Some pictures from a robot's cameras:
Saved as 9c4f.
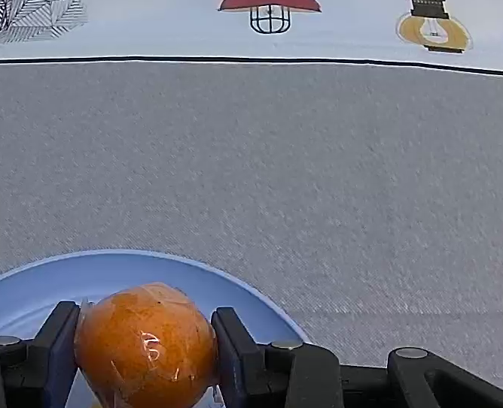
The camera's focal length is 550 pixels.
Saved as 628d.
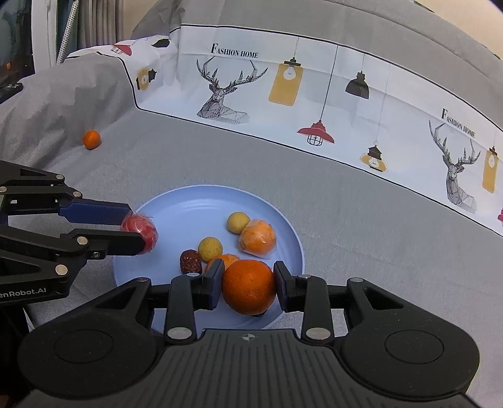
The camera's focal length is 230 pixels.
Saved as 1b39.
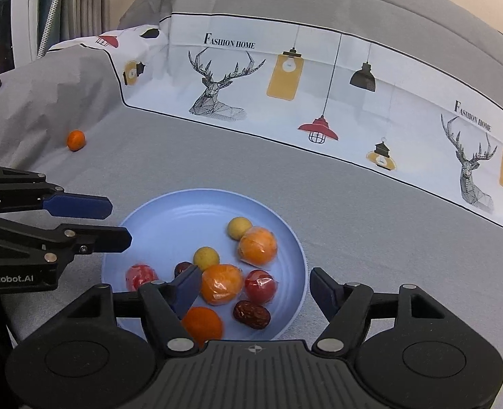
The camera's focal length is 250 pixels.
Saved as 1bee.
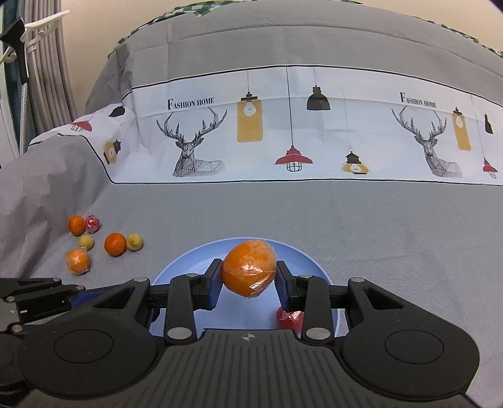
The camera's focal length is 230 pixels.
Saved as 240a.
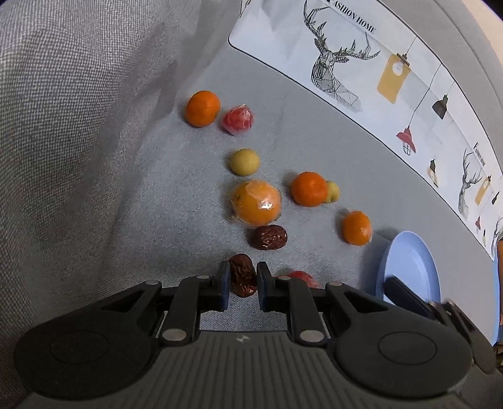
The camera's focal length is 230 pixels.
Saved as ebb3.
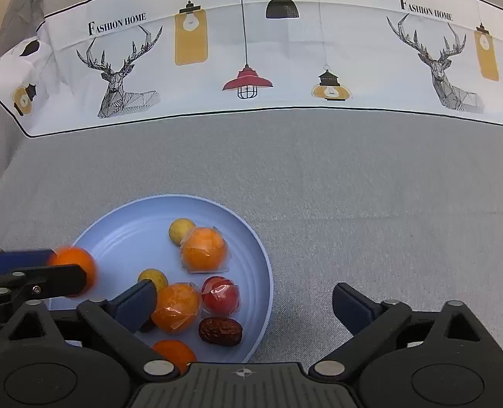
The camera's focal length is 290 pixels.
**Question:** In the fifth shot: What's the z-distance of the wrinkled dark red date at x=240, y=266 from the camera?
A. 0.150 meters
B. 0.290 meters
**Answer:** A. 0.150 meters

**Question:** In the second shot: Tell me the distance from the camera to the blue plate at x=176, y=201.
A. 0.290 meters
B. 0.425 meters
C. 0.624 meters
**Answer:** A. 0.290 meters

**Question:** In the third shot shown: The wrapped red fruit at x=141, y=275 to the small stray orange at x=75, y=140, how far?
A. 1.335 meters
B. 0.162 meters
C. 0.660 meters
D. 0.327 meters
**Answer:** D. 0.327 meters

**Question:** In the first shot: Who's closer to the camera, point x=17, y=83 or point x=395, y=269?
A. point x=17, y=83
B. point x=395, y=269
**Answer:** B. point x=395, y=269

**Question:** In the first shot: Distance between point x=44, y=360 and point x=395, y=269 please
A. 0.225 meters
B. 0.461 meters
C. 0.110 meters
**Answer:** A. 0.225 meters

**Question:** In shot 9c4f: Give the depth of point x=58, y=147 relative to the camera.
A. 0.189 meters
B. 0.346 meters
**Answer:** B. 0.346 meters

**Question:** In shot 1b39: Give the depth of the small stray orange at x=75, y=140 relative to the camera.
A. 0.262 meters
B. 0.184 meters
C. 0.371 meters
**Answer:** C. 0.371 meters

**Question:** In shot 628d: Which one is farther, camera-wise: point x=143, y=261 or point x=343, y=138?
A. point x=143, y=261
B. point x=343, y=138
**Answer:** B. point x=343, y=138

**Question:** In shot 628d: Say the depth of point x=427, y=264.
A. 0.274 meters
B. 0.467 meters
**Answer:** A. 0.274 meters

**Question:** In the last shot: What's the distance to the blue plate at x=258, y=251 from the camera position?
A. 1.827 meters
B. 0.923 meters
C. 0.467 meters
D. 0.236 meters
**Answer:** D. 0.236 meters

